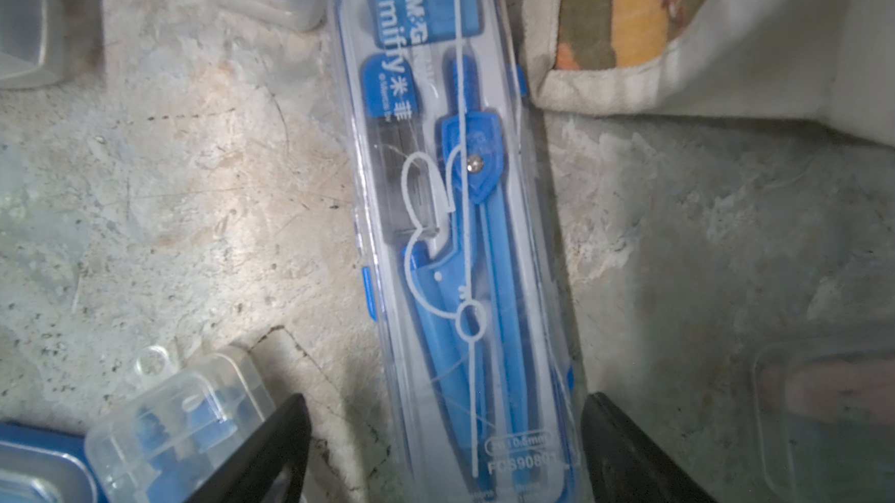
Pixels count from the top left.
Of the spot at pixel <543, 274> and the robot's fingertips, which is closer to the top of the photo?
the spot at pixel <543, 274>
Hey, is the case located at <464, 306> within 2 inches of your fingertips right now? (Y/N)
Y
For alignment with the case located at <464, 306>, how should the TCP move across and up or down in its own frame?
right 0.3 inches, up 0.9 inches
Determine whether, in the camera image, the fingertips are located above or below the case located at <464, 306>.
below
